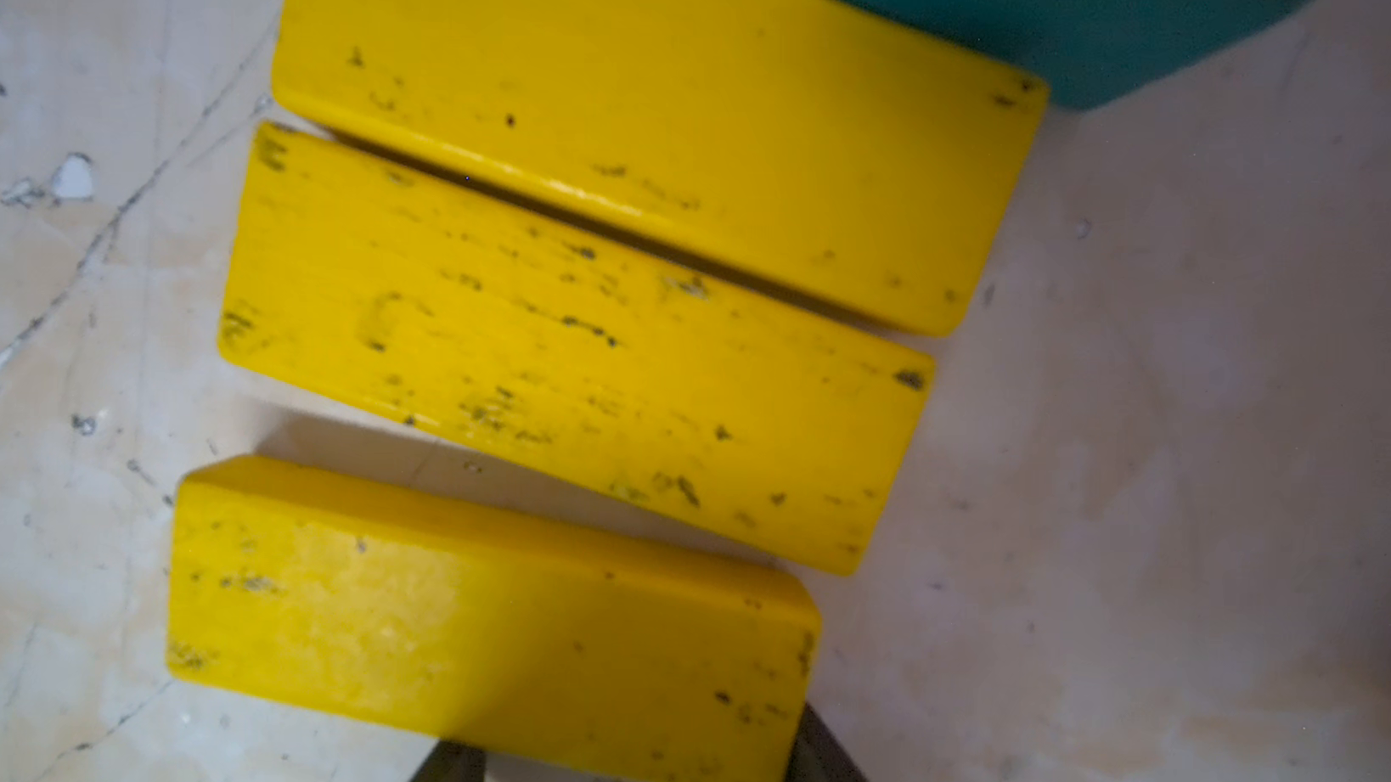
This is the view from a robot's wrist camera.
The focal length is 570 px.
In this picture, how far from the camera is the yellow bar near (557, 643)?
Approximately 0.08 m.

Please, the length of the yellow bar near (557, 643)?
It comes to about 0.09 m.

